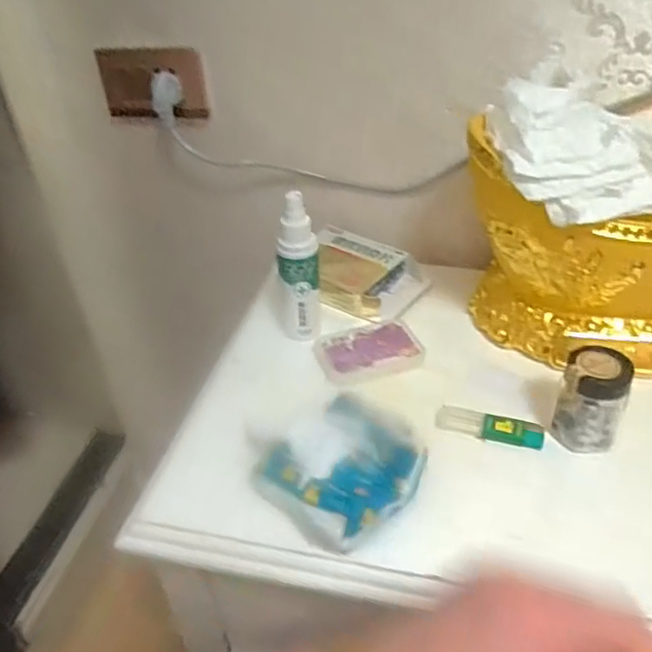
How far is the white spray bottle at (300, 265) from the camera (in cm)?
56.1
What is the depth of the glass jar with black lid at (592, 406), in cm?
46.9
